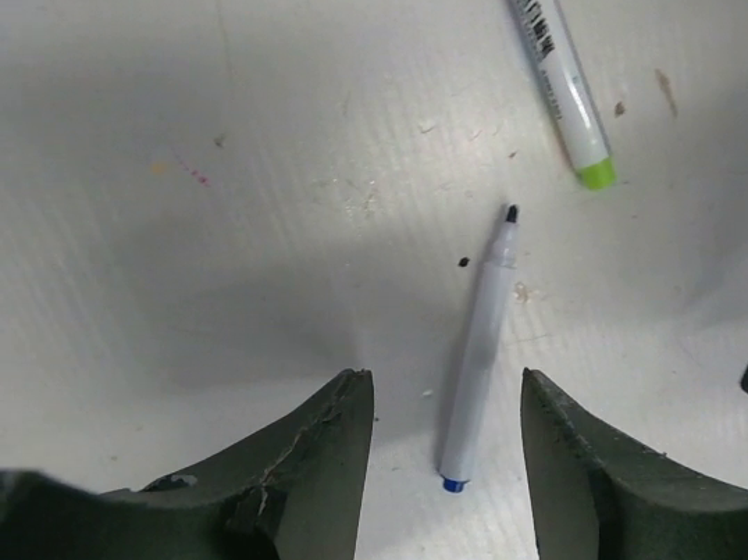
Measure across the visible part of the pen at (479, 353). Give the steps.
Real size: about 9.1 cm
Edge pixels: (451, 490), (511, 206)
Size in pixels = sqrt((511 - 451)^2 + (490 - 206)^2) = 290 px
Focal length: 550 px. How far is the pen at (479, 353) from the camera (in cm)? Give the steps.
Distance = focal length * real size / size in pixels = 550 * 9.1 / 290 = 17.3 cm
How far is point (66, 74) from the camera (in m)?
0.121
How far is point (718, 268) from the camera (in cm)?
18.1
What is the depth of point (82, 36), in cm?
12.0
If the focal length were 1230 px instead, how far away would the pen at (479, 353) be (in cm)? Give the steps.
Distance = focal length * real size / size in pixels = 1230 * 9.1 / 290 = 38.6 cm
